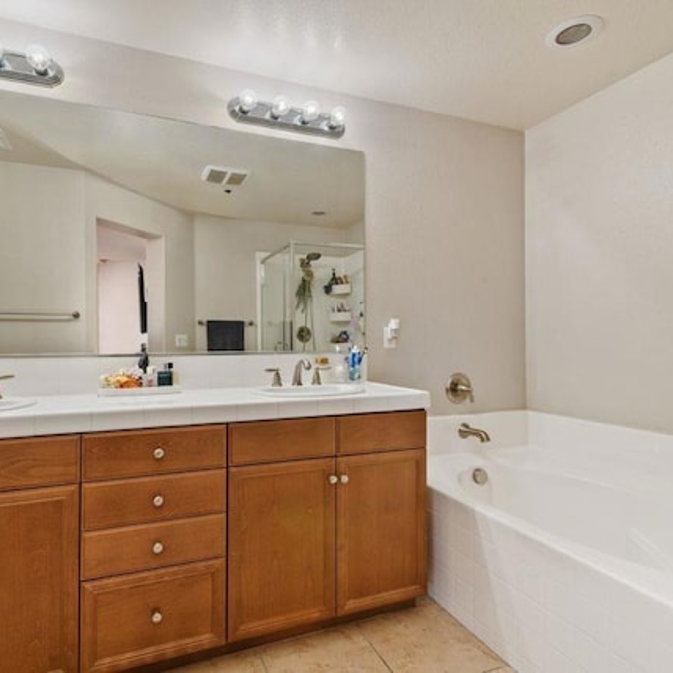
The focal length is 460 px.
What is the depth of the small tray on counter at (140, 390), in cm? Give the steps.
Edges: (97, 393), (182, 390)
True size ≈ 34.2 cm
Apparent size = √((182 - 97)² + (393 - 390)²) = 85 px
Depth = focal length · true size / apparent size = 460 · 34.2 / 85 = 185.1 cm
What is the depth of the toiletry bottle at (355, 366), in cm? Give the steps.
Edges: (356, 344), (352, 382)
True size ≈ 18.9 cm
Apparent size = √((356 - 352)² + (382 - 344)²) = 38 px
Depth = focal length · true size / apparent size = 460 · 18.9 / 38 = 228.8 cm
